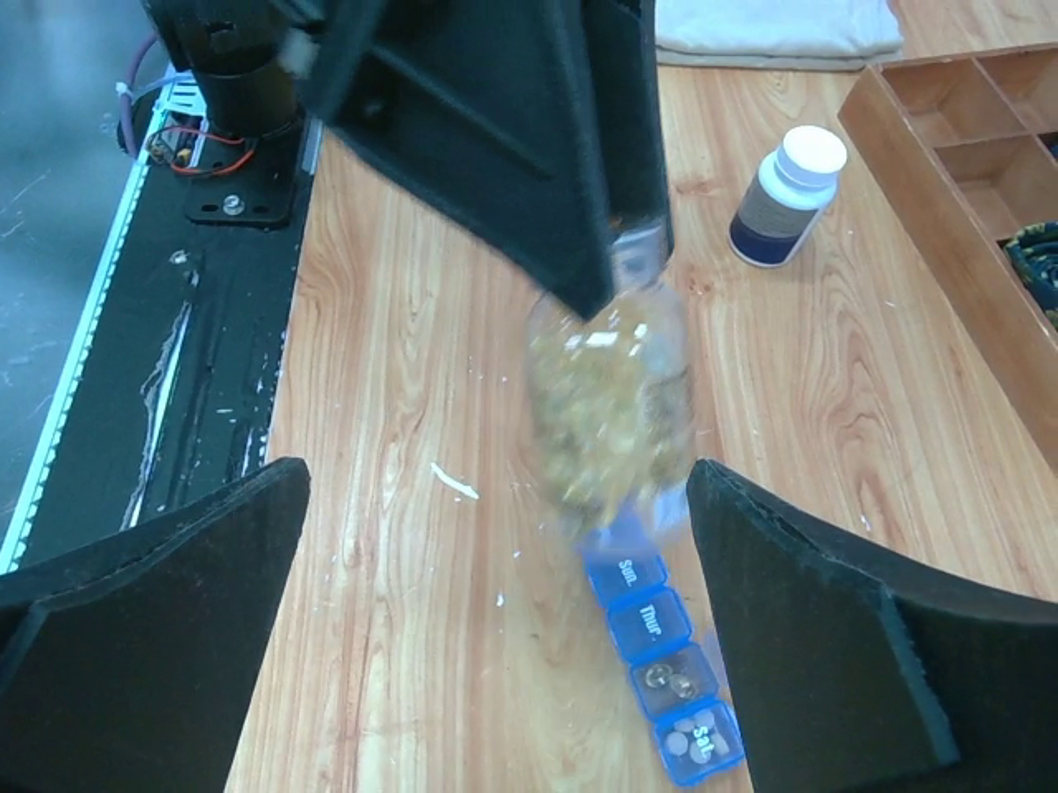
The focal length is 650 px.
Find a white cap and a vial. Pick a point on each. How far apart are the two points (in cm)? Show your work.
White cap: pixel (814, 156), depth ~ 38.2 cm
Vial: pixel (791, 190), depth ~ 39.6 cm
Offset in the image plane ~ 1.9 cm
Depth offset = 39.6 - 38.2 = 1.4 cm
Total distance = sqrt(offset in the image plane**2 + depth offset**2) = sqrt(1.9**2 + 1.4**2) = 2.4 cm
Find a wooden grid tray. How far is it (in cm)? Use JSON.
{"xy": [967, 103], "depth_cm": 50.1}
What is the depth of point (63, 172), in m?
0.450
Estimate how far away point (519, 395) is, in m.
0.398
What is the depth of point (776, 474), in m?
0.384
